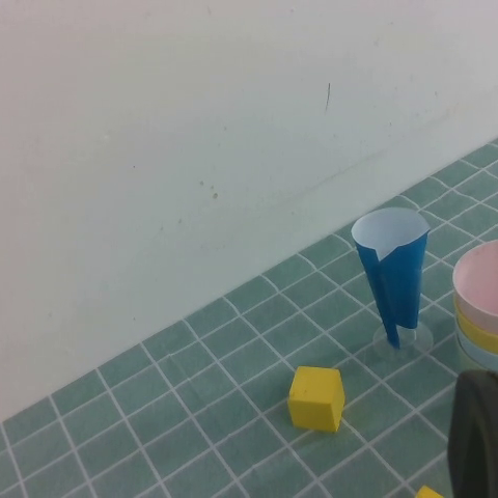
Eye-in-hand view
the yellow block at (315,402)_width	5 cm
